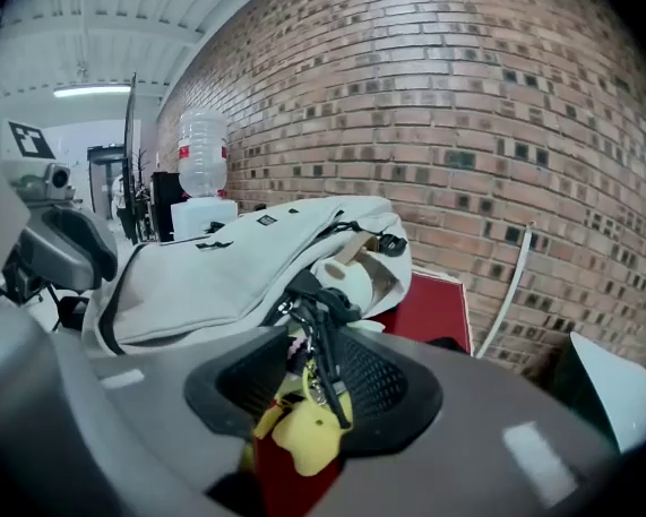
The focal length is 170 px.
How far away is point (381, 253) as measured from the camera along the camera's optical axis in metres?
0.173

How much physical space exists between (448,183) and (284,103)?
0.729m

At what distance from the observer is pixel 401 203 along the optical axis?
0.505 metres

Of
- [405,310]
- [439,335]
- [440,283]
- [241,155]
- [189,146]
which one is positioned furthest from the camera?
[241,155]

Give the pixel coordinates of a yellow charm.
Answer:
(307,436)

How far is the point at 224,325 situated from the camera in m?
0.123

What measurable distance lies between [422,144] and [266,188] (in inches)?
27.30

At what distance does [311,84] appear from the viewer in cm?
48.6

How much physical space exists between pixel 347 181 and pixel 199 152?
0.679 m

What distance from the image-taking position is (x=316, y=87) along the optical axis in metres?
0.484

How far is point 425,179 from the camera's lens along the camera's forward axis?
0.443 meters

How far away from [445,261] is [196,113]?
115.9 cm

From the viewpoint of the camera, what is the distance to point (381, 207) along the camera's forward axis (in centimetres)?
25.4

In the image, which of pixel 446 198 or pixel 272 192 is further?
pixel 272 192

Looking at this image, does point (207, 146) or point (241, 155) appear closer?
point (207, 146)

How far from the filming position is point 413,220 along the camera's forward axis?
503 mm

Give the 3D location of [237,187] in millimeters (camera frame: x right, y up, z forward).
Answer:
(-519, 428, 908)

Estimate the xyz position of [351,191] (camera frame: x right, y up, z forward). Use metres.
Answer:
(0.102, 0.235, 0.577)
